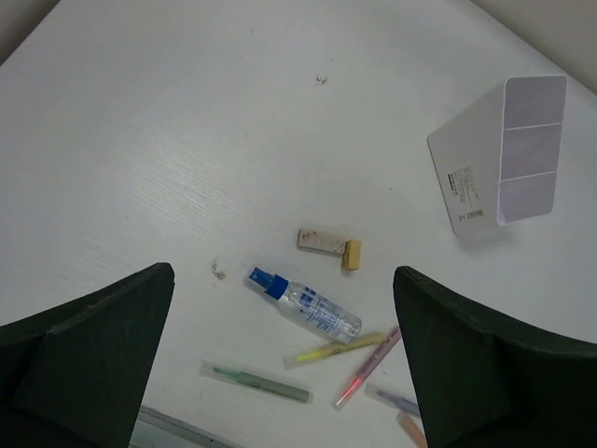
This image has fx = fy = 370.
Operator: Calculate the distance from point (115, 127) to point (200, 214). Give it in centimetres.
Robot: 12.5
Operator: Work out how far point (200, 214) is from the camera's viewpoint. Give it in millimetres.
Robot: 383
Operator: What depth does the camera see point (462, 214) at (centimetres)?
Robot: 45.6
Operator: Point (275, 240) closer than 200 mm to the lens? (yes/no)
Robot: No.
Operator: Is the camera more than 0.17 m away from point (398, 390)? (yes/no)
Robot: Yes.
